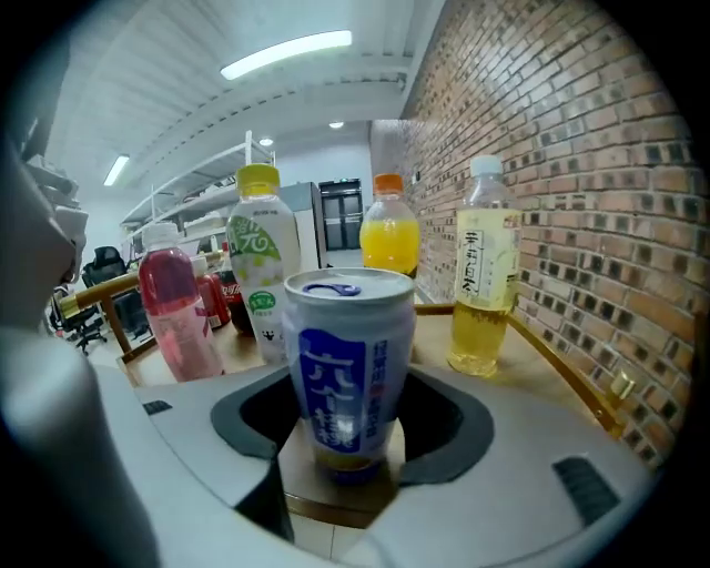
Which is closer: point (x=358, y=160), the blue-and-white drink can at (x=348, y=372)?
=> The blue-and-white drink can at (x=348, y=372).
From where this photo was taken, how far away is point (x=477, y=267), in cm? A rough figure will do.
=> 13 centimeters.
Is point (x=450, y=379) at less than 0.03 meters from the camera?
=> No.
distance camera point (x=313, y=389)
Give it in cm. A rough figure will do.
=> 7 centimeters.
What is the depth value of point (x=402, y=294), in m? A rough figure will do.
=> 0.07 meters.
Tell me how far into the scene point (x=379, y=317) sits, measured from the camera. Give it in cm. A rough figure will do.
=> 6 centimeters.
